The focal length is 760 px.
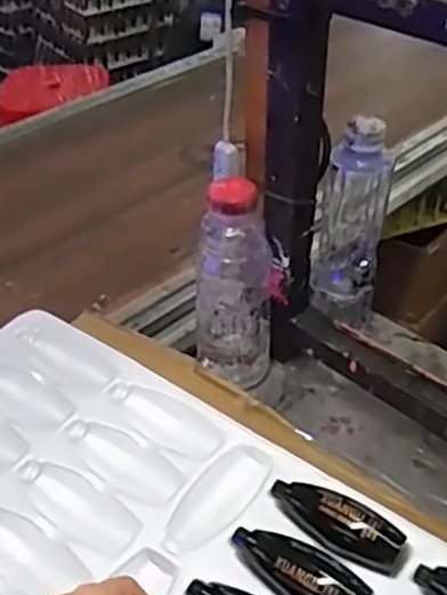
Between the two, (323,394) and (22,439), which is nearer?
(22,439)

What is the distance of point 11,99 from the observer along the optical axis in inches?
81.14

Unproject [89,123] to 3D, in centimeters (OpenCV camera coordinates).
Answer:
(-22.7, -29.5, 128.1)

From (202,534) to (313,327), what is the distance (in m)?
0.217

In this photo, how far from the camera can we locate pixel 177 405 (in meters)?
0.648

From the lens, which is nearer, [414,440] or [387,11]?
[387,11]

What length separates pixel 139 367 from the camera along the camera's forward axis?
676 millimetres

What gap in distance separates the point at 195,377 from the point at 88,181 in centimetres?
48.7

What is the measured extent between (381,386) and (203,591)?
0.229 metres

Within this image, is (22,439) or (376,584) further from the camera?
(22,439)

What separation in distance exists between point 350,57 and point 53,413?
1176 mm

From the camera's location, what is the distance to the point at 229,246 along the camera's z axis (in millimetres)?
620

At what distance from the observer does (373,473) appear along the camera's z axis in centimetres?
61.6

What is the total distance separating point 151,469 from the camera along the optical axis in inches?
23.56

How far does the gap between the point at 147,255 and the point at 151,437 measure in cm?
42.3

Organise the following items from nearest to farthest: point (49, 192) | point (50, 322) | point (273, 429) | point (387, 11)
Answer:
point (387, 11)
point (273, 429)
point (50, 322)
point (49, 192)

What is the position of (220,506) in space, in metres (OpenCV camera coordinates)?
(-0.002, 0.156, 0.567)

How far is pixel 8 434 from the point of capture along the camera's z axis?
2.036 ft

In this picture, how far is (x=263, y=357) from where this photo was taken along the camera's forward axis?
2.297ft

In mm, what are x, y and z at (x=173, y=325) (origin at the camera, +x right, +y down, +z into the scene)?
(-58, 33, 885)

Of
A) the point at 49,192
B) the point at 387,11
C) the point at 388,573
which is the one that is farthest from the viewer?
the point at 49,192

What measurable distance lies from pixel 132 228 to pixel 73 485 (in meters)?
0.499

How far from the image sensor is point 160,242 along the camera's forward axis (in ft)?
3.362
